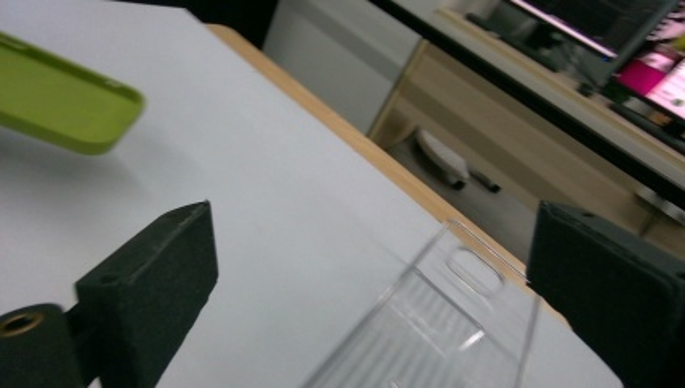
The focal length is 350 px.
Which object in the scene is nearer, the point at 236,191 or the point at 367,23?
the point at 236,191

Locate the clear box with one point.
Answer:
[437, 324]

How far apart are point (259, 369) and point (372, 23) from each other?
1504 millimetres

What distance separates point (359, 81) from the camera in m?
1.59

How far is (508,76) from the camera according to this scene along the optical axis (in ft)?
3.24

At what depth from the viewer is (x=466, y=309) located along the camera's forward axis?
0.35 m

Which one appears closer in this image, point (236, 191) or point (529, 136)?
point (236, 191)

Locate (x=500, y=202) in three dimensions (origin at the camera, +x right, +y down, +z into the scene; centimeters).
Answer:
(95.2, 5.6, 210.5)

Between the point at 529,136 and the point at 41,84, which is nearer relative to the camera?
the point at 41,84

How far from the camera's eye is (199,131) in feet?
1.24

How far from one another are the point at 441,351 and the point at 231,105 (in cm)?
36.4

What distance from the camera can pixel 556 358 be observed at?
0.35 m

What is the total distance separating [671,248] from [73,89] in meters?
1.60

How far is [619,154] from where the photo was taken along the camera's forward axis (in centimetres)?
89.4

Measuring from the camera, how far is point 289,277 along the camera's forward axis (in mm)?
289

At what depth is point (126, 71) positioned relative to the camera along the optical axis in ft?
1.32

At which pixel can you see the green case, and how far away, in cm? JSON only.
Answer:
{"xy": [65, 97], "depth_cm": 24.6}

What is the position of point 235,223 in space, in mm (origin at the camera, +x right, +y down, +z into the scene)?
(-93, 27, 306)

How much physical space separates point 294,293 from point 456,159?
183.7cm
